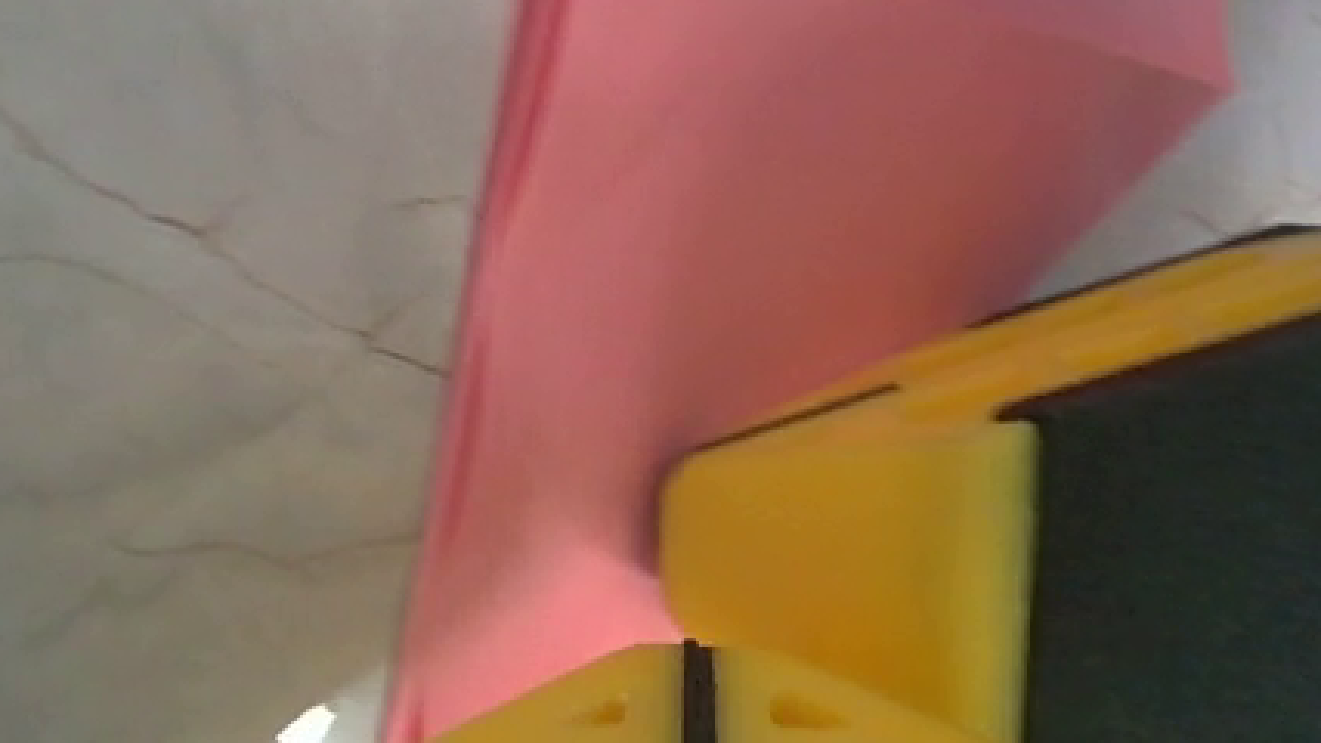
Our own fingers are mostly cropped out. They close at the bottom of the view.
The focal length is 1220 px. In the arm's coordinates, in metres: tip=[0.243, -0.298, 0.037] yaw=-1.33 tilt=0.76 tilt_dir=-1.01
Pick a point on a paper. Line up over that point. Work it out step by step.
Paper: at (895, 69)
Where the gripper would land: (551, 620)
Gap right in the image ≈ 0.042 m
Gap up in the image ≈ 0.046 m
Image right, in the arm's axes = (cos(yaw), sin(yaw)) = (cos(-1.33), sin(-1.33)) = (0.238, -0.971)
Image up, in the arm's axes = (-sin(yaw), cos(yaw)) = (0.971, 0.238)
Move = gap right * image right + gap up * image up = 0.042 * (0.238, -0.971) + 0.046 * (0.971, 0.238) = (0.055, -0.030) m
Goal = tip + move = (0.243, -0.298) + (0.055, -0.030) = (0.298, -0.328) m
Length of the move = sqrt(0.055^2 + (-0.030)^2) = 0.063 m
Lined up before moving (within 0.02 m)? 0.063 >= 0.02, so no
